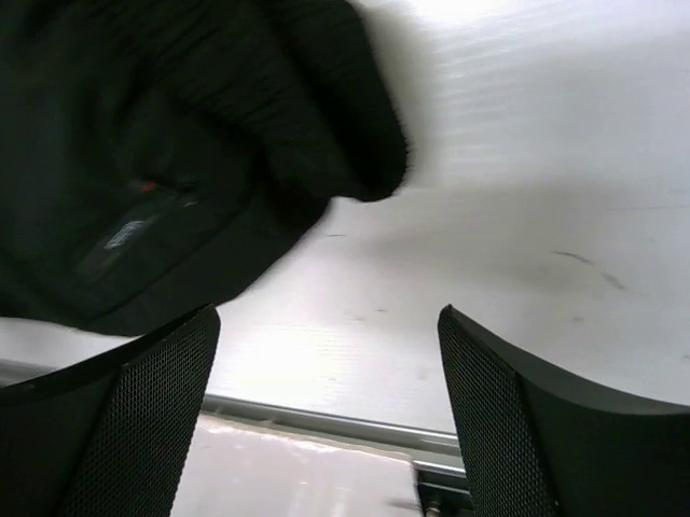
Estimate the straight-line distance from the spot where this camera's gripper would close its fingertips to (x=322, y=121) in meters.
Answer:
0.077

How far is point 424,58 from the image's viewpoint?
159mm

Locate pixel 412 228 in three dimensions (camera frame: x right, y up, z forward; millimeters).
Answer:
(32, 18, 205)

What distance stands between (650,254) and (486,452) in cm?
12.9

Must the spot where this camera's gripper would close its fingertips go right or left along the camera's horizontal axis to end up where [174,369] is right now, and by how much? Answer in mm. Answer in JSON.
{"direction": "left", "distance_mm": 38}

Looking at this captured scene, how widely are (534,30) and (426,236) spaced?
9.4 centimetres

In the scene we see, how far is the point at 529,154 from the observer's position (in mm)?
166

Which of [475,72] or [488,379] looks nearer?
[488,379]

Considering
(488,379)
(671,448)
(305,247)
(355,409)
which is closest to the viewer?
(671,448)

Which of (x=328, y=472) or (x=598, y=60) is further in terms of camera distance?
(x=328, y=472)

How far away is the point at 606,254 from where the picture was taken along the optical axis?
0.179m

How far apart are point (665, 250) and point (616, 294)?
2.8 cm

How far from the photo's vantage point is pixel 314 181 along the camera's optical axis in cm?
19.1

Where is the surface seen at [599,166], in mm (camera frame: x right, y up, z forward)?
(98, 38, 160)

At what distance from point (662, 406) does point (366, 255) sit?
16.6 centimetres

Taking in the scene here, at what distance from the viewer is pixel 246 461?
410 mm

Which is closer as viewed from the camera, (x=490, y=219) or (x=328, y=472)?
(x=490, y=219)

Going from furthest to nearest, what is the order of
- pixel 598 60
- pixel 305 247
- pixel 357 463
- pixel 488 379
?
1. pixel 357 463
2. pixel 305 247
3. pixel 598 60
4. pixel 488 379

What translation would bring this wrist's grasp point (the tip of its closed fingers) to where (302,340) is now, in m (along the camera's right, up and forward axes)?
(-0.022, -0.034, 0.133)

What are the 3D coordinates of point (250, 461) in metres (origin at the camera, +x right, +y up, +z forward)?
(-0.092, -0.191, 0.407)

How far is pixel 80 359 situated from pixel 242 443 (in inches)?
7.40

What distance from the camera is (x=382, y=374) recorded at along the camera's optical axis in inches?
10.84

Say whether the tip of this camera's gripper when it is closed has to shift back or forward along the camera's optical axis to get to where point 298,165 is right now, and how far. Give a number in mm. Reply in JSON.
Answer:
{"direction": "forward", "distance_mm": 36}

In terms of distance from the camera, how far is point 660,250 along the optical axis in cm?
17.1

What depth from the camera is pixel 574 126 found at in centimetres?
15.5

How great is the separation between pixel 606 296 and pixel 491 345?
0.392ft

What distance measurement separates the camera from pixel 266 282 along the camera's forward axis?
0.262 meters
